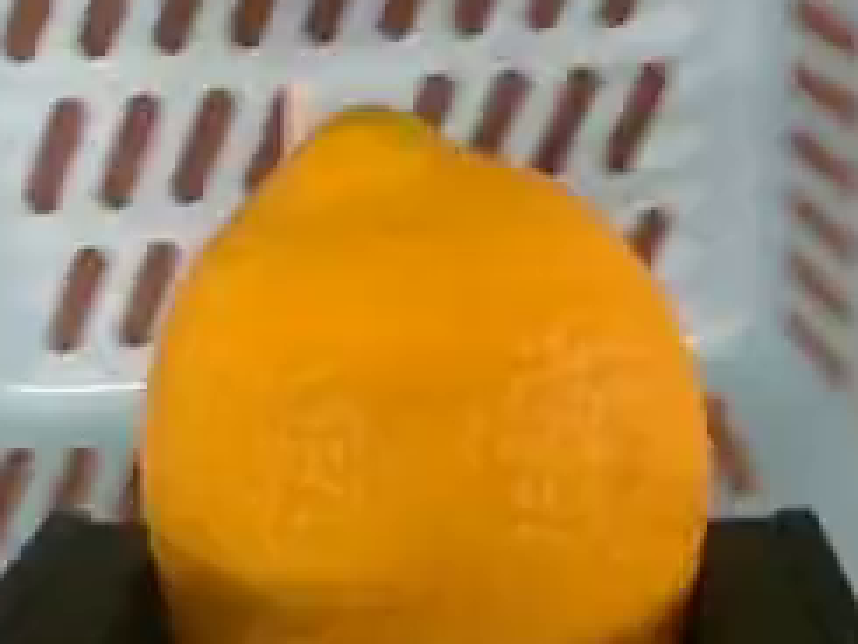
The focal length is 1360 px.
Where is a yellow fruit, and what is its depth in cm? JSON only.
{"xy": [429, 407], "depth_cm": 11.9}
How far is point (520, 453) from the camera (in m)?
0.120
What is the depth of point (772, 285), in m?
0.423
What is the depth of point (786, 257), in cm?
41.4
